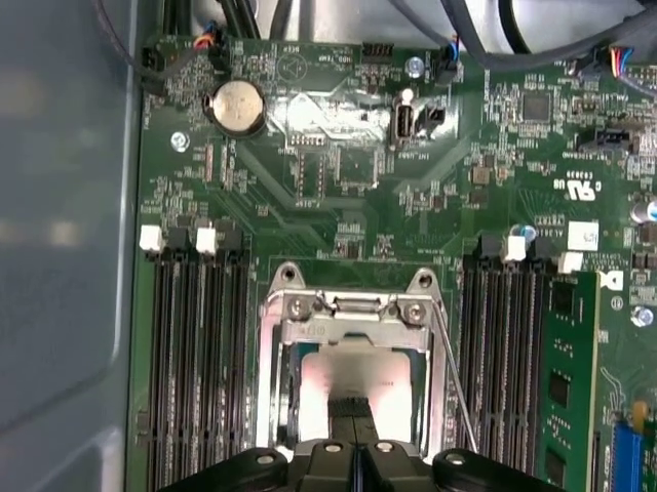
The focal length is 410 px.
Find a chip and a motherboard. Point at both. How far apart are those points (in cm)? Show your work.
Chip: pixel (535, 103), depth ≈ 16.8 cm
Motherboard: pixel (377, 183), depth ≈ 16.7 cm
Gap in the image plane ≈ 7.5 cm
Depth gap = 16.8 - 16.7 = 0.1 cm
Total distance = √(gap in the image plane² + depth gap²) = √(7.5² + 0.1²) = 7.5 cm
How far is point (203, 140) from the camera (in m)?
0.165
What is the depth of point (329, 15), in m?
0.180
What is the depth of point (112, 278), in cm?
15.3
